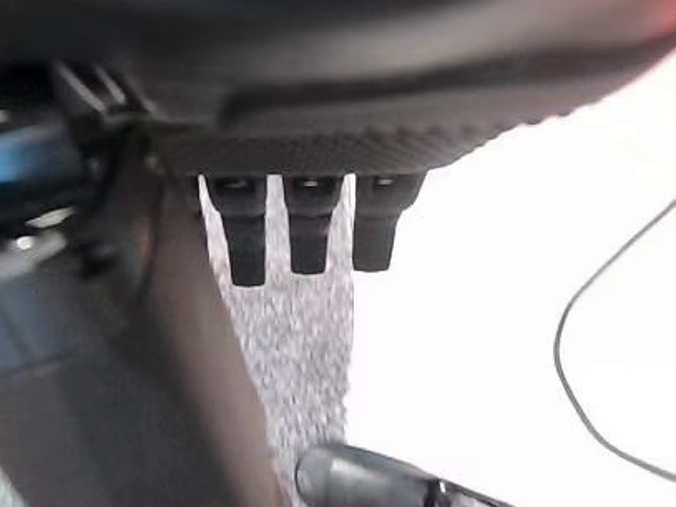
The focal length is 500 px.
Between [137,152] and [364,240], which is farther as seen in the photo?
[364,240]

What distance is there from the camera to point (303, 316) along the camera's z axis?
561mm

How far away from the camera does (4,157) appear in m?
0.046

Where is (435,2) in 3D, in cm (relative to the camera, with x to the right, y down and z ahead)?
(0.8, -2.1, 4.6)

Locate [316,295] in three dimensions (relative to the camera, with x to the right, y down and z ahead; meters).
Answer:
(-0.025, 0.048, 0.573)

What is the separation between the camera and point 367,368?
0.509 metres

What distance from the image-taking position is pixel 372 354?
1.687 feet

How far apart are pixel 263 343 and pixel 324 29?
1.702 ft

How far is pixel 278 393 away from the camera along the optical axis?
0.525m

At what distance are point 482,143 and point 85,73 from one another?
0.053 metres

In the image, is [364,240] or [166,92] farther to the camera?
[364,240]

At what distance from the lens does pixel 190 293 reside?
5.8 cm

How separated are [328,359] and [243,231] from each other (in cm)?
42.5

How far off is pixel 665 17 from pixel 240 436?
64mm

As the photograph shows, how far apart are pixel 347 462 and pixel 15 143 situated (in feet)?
1.609

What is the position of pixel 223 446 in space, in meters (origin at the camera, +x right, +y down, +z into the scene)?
(-0.015, 0.025, 0.061)

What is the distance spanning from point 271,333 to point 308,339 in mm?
42

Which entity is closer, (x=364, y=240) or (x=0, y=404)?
(x=0, y=404)

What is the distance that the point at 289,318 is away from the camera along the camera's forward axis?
0.559m

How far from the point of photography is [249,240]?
14.3 cm

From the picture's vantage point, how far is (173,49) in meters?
0.045
